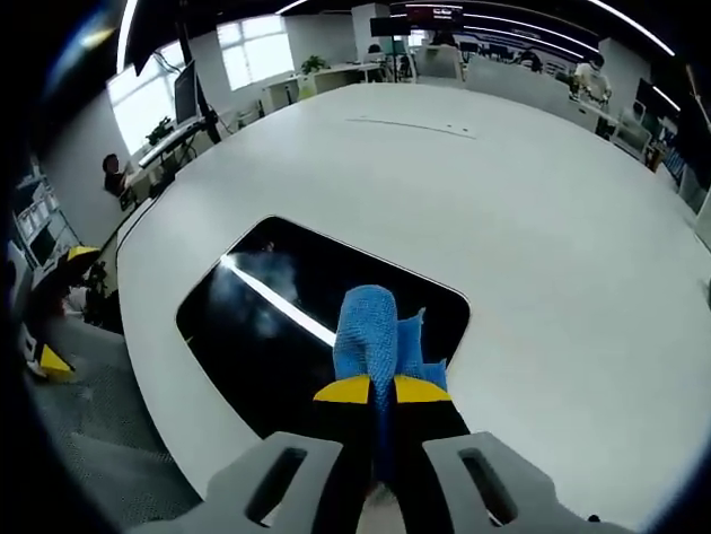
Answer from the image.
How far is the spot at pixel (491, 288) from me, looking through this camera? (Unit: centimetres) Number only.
15.4
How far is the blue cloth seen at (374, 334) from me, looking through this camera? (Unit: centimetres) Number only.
11.2
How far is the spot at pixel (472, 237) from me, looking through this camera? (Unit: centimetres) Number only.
18.9
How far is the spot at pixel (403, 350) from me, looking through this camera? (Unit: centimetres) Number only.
11.1
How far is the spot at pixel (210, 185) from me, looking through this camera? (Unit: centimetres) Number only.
36.9
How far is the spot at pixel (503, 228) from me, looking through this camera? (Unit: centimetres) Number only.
19.0
